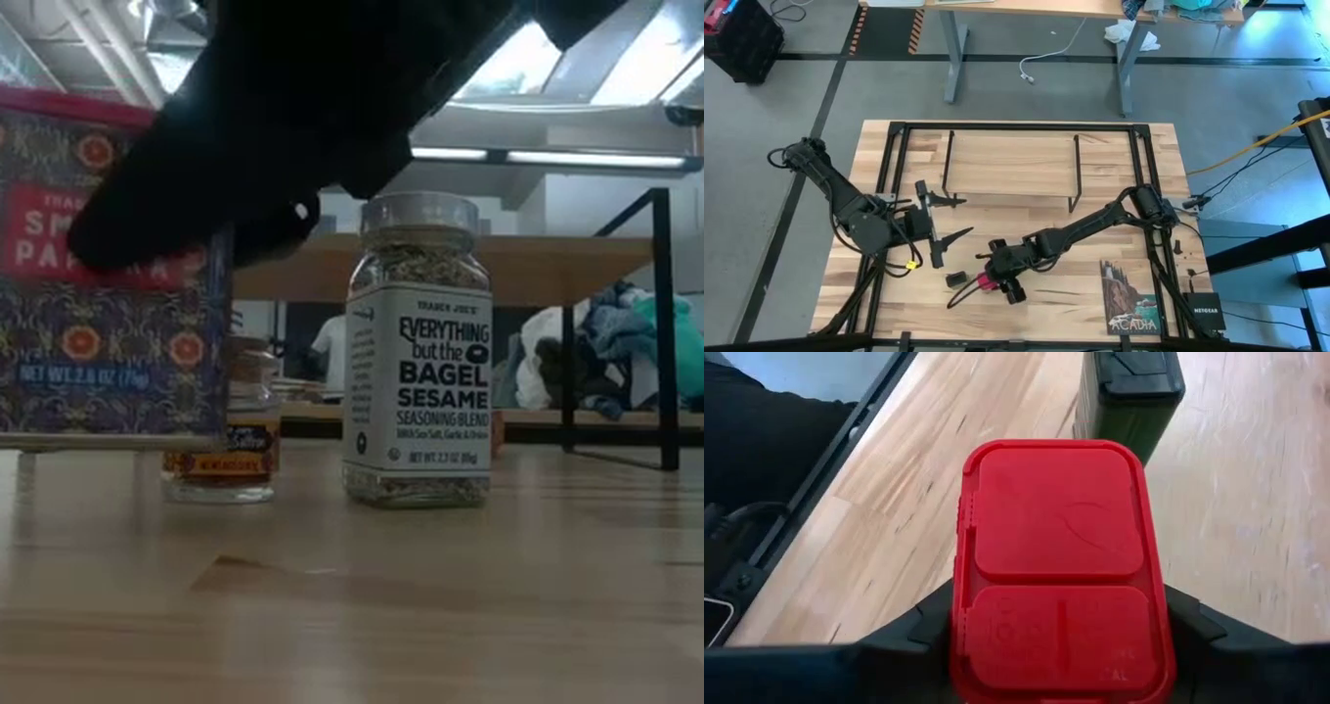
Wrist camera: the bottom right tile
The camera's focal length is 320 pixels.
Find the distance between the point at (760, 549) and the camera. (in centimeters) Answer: 19.5 cm.
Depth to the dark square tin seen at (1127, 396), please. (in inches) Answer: 4.5 in.
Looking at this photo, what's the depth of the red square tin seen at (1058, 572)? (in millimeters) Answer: 70 mm.
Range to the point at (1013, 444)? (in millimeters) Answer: 86 mm.
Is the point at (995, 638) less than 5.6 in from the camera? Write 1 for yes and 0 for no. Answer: 1
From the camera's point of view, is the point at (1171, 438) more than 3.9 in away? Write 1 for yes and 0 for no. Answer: 1
